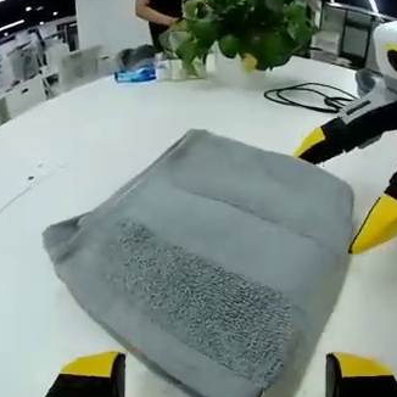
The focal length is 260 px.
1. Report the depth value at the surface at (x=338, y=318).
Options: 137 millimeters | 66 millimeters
137 millimeters
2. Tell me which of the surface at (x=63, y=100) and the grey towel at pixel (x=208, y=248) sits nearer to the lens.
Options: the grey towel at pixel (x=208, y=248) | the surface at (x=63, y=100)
the grey towel at pixel (x=208, y=248)
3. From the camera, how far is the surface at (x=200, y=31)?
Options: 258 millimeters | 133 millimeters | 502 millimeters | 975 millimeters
502 millimeters
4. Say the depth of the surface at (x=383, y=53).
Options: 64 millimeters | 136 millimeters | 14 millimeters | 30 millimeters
136 millimeters
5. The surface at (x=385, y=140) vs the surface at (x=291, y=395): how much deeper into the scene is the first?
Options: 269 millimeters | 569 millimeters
269 millimeters
